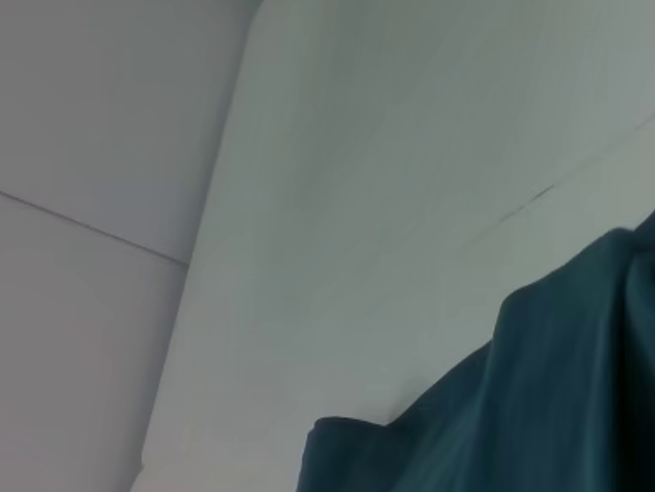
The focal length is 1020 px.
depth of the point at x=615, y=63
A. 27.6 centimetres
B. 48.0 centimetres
B

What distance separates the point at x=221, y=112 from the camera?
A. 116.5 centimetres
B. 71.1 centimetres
A

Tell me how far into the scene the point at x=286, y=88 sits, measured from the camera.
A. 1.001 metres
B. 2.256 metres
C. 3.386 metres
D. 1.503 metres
A

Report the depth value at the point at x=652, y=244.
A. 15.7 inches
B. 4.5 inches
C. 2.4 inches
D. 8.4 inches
A

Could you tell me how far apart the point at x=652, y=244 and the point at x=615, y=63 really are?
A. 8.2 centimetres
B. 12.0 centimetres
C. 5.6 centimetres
B

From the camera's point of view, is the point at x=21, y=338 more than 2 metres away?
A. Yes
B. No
B

